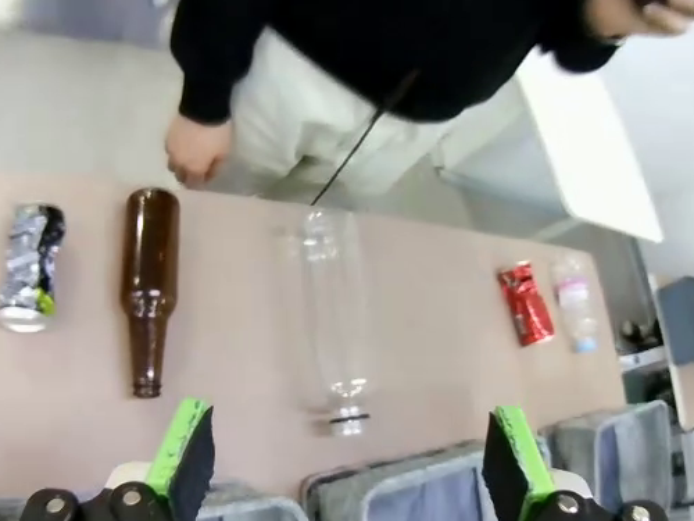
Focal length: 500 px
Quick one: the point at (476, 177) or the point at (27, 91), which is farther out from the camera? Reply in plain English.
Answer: My answer is the point at (476, 177).
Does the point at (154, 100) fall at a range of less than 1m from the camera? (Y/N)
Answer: N
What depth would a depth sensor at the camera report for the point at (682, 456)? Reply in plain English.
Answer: Its depth is about 1.43m.
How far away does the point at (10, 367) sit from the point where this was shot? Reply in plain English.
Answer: It's roughly 0.36m from the lens.
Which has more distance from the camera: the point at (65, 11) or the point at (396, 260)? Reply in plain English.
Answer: Farther: the point at (65, 11)
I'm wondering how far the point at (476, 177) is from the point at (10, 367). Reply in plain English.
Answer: ~2.24m
